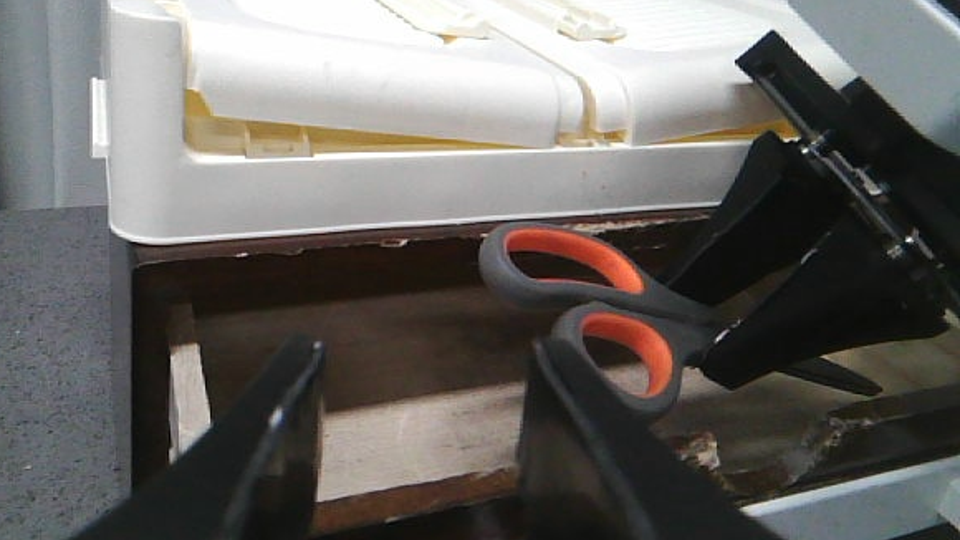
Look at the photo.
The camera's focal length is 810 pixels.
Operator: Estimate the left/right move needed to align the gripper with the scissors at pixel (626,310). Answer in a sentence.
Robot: The sideways correction needed to align the end effector with the scissors at pixel (626,310) is 6.6 cm right.
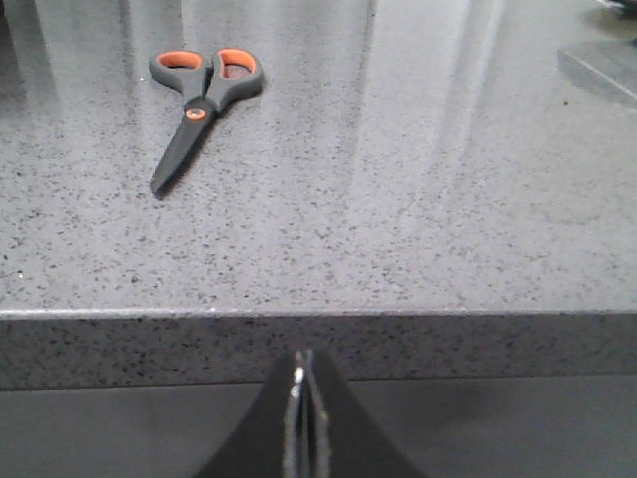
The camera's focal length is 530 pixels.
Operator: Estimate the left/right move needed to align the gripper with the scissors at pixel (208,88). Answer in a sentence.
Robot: The sideways correction needed to align the end effector with the scissors at pixel (208,88) is 5.9 cm left.
